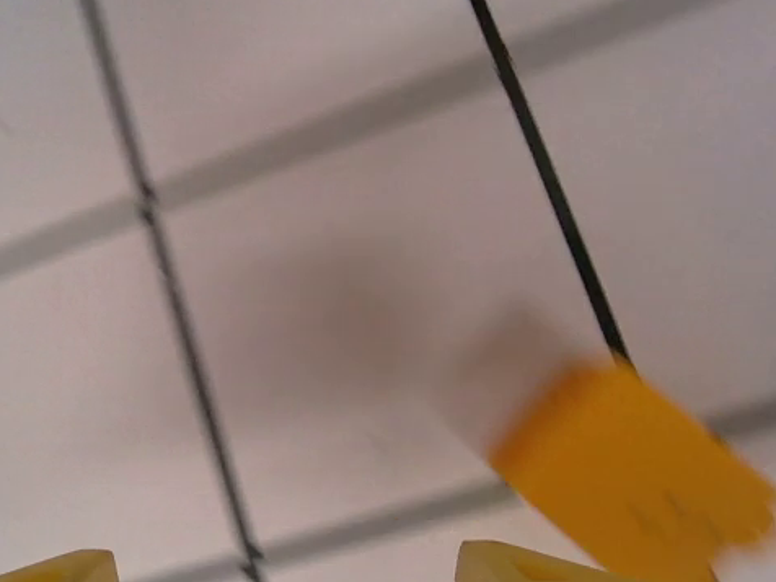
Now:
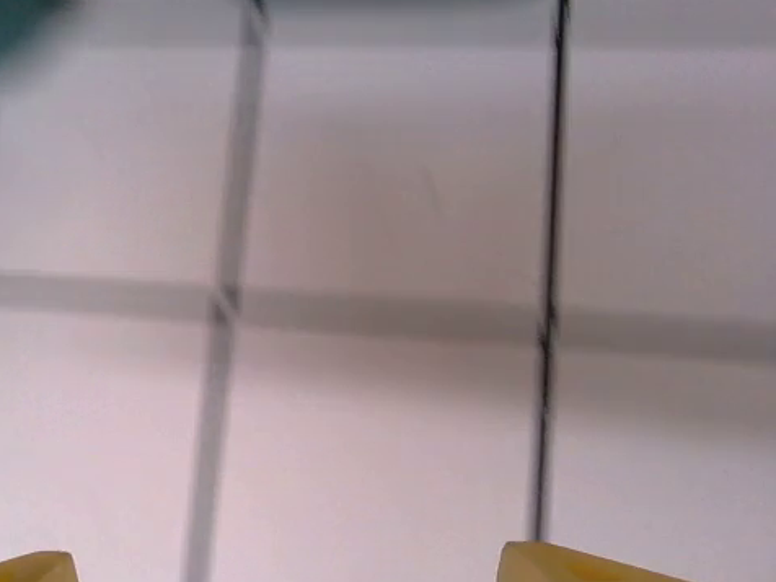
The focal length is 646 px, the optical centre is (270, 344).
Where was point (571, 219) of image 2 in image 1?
[131, 89]
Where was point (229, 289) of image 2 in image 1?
out of view
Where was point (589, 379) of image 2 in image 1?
[200, 235]
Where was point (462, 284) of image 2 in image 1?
[54, 199]
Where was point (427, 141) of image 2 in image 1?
out of view
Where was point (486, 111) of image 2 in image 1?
[22, 25]
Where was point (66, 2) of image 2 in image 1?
out of view
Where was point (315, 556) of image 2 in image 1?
[13, 531]
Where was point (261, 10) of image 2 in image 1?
out of view
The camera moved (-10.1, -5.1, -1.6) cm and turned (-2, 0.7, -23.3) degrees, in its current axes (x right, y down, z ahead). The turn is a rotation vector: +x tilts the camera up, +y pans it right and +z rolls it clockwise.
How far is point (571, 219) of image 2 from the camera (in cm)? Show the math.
Match in image 1: (131, 89)
Lens distortion: small
Without the rotation = (131, 89) rotated by (2, -0.7, 23.3) degrees = (240, 26)
Shift in x = 240 - 571 = -331 px
Pixels from centre = 240 - 270 = -30 px
Depth = (focal length * move right - pixels from centre * move ahead) / shift = (646 * (-10.1) - (-30) * (-1.6)) / (-331) = (-6524.6 - 48) / (-331) = -6572.6 / (-331) = 19.9 cm
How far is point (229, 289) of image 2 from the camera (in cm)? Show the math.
Match in image 1: out of view, so can't triangulate
Estimated depth ~ 21.0 cm
